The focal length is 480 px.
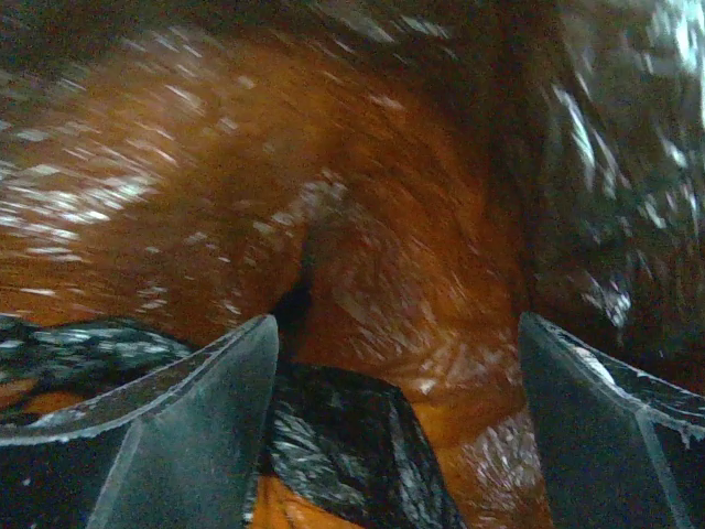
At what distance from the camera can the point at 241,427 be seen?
11.3 centimetres

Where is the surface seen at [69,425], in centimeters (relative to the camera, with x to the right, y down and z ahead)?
(-4.0, 2.3, 7.2)

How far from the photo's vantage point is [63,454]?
5.7 centimetres

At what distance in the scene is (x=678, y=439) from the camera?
2.24 inches

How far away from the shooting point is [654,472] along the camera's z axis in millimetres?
62

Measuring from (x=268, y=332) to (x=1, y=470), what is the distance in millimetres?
89

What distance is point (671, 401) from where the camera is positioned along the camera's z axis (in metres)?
0.075

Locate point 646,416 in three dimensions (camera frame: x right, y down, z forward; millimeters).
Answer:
(45, 23, 67)

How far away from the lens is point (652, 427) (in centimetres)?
6.3

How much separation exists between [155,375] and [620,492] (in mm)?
89

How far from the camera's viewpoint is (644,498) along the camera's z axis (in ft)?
0.212

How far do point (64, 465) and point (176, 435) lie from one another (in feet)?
0.087

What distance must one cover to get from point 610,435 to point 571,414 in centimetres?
1.9

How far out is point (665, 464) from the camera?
59 mm

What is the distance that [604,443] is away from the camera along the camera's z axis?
78 mm

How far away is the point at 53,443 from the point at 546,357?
3.80 inches

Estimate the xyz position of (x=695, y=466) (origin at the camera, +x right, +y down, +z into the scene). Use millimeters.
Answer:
(41, 24, 53)
